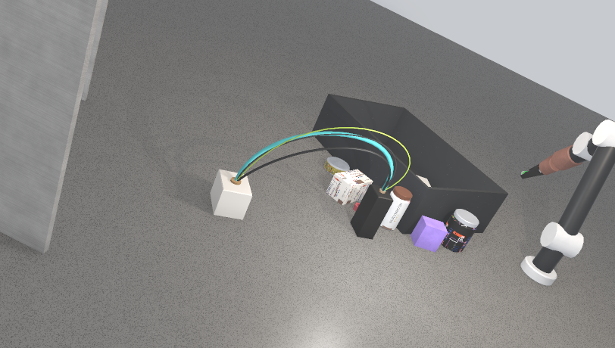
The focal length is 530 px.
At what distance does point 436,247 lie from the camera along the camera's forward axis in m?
1.602

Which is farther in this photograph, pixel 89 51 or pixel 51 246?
pixel 51 246

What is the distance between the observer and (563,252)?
1.658 m

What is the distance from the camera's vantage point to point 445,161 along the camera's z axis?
1997 mm

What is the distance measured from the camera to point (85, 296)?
3.164ft

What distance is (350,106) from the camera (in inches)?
80.21

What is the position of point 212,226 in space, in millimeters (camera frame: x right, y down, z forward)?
(-229, 127, 1291)

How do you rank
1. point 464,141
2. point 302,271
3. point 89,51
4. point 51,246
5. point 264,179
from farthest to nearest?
point 464,141
point 264,179
point 302,271
point 51,246
point 89,51

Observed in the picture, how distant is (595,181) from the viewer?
1.616 meters

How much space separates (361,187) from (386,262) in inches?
11.54

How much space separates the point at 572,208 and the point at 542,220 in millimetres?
578

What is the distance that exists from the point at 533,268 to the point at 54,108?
1.456 metres

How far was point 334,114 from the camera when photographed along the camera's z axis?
1.930 metres

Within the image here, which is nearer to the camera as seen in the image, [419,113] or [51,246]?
[51,246]

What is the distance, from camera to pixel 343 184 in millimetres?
1621

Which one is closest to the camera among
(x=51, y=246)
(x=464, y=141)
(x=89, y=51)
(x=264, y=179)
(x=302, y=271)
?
(x=89, y=51)

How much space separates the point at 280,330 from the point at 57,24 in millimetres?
690

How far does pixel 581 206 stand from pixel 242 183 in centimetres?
104.2

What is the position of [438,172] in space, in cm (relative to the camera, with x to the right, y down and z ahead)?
(49.8, -0.4, 202.0)

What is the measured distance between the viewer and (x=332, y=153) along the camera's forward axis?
1924 mm

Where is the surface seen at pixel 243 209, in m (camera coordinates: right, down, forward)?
(-0.161, 0.090, 1.344)

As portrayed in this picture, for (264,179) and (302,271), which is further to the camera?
(264,179)

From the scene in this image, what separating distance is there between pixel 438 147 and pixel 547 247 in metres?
0.554
